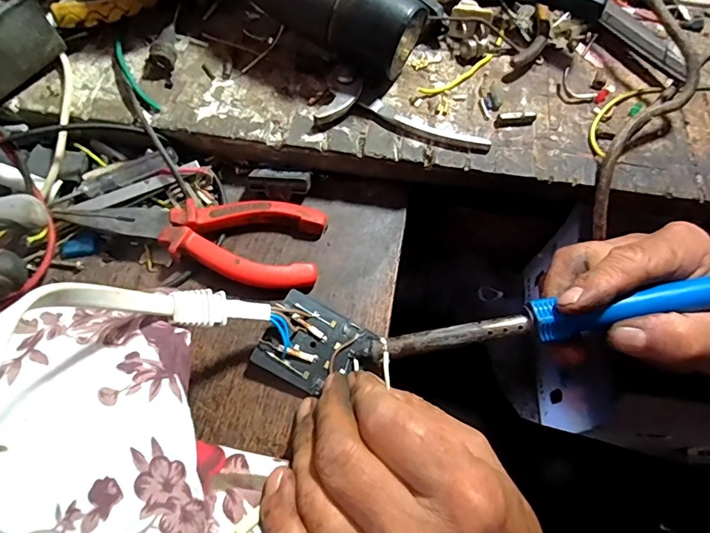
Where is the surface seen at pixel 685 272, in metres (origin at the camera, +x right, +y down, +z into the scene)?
(0.172, 0.003, 0.237)

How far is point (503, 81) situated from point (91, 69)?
10.42 inches

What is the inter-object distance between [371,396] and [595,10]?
26.9 centimetres

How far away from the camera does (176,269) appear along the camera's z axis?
10.55 inches

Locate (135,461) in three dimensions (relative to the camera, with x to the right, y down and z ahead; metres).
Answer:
(-0.075, 0.067, 0.163)

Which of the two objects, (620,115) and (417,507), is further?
(620,115)

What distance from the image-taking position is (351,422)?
201mm

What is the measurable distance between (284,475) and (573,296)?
155mm

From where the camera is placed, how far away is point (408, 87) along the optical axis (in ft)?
0.95

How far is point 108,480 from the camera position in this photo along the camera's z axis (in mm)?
159

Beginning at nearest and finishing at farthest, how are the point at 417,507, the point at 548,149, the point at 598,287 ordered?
1. the point at 417,507
2. the point at 598,287
3. the point at 548,149

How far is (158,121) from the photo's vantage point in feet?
0.90

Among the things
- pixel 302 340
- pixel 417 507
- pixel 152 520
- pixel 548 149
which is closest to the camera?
pixel 152 520

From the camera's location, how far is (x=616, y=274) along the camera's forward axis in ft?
0.73

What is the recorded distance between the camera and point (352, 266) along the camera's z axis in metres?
0.28

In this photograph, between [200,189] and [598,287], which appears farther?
[200,189]

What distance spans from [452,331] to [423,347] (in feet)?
0.06

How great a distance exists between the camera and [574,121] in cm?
28.5

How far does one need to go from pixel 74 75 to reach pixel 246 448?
0.811 feet

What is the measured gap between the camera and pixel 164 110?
276mm

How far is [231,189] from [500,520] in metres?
0.23

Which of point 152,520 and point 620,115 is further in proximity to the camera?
point 620,115

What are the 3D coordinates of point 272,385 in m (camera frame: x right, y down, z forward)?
(-0.043, 0.062, 0.245)
